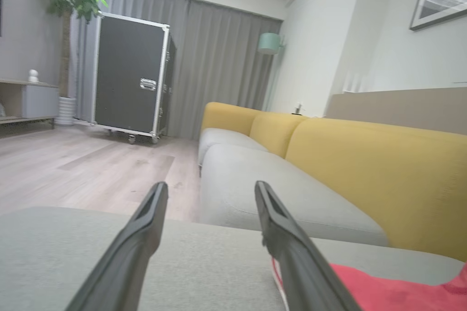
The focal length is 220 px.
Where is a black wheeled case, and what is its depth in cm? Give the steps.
Position in the image: (130, 75)
Endpoints: (128, 134), (136, 18)
Size in the image = √((136 - 128)² + (134 - 18)²) = 116 px
Real size ≈ 119.0 cm
Depth = focal length · real size / size in the image = 220 · 119.0 / 116 = 225.7 cm
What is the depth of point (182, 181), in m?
1.729
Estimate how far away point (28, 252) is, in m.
0.287
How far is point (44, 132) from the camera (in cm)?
235.3
